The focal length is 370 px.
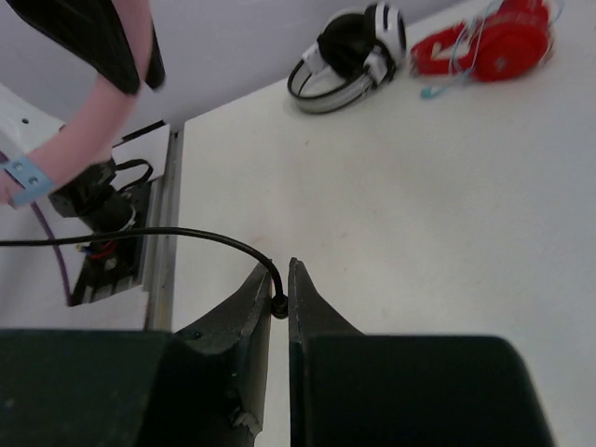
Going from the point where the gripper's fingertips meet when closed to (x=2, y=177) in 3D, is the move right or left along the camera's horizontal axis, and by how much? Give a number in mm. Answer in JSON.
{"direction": "left", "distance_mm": 159}

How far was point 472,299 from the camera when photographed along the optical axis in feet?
0.983

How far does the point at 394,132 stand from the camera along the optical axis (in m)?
0.484

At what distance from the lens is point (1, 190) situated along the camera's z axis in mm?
201

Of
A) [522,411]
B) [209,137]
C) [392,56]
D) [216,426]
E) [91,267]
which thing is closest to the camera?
[522,411]

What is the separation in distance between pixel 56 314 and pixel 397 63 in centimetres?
59.6

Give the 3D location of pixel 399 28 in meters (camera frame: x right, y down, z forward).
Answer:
(0.151, -0.300, 0.540)

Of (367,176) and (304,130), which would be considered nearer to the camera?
(367,176)

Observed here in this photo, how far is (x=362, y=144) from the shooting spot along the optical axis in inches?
19.30

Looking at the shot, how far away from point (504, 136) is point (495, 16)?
0.161 metres

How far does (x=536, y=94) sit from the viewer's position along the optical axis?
44.3 centimetres

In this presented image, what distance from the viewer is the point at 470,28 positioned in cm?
47.2

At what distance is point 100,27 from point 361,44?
424 mm

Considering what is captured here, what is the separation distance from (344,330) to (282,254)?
1.054 ft

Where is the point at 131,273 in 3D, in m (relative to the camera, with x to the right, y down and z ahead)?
(-0.214, 0.057, 0.466)

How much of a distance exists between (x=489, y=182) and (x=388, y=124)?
0.174m

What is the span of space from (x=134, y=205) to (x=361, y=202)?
1.180ft

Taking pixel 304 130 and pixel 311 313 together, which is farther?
pixel 304 130

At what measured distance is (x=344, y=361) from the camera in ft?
0.121

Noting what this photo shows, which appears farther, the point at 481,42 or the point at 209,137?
the point at 209,137

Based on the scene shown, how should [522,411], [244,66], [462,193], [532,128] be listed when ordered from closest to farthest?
[522,411], [462,193], [532,128], [244,66]

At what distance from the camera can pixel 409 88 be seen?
54.6 centimetres

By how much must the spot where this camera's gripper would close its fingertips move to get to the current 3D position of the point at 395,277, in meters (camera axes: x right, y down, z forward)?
(0.096, 0.029, 0.187)

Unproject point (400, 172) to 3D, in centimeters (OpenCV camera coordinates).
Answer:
(12.1, -6.6, 42.9)

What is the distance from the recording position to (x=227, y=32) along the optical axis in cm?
67.1

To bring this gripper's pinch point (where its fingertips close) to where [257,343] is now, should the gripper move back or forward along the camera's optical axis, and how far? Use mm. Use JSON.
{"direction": "back", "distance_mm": 45}

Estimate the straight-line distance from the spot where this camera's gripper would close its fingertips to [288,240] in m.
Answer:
0.266
